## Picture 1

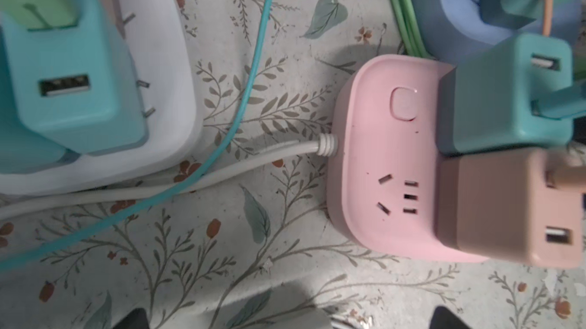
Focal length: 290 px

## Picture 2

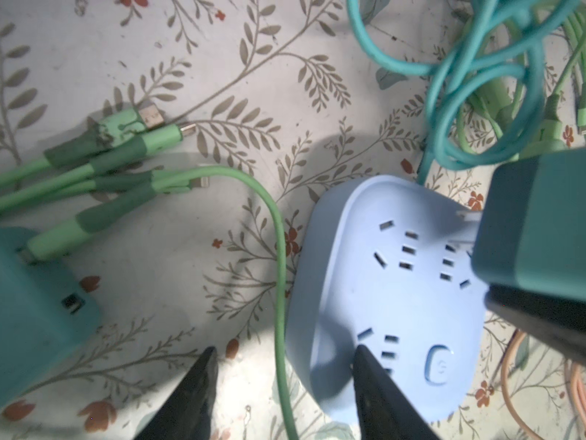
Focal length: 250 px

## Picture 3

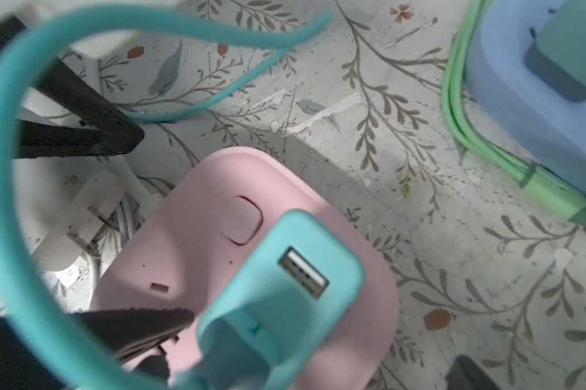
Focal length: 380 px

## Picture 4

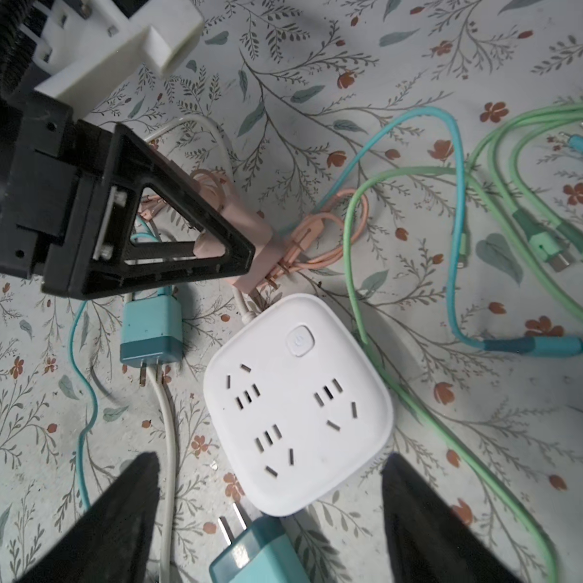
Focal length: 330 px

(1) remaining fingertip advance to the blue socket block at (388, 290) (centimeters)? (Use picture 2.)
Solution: Approx. 1.8 centimeters.
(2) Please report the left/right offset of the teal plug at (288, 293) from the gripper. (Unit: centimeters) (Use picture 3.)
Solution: 0.4 centimeters to the left.
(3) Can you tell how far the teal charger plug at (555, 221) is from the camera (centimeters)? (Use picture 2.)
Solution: Approx. 6.7 centimeters.
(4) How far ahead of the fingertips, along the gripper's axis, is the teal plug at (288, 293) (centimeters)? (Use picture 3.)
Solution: Approx. 0.5 centimeters.
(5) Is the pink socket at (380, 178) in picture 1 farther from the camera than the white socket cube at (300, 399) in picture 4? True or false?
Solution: False.
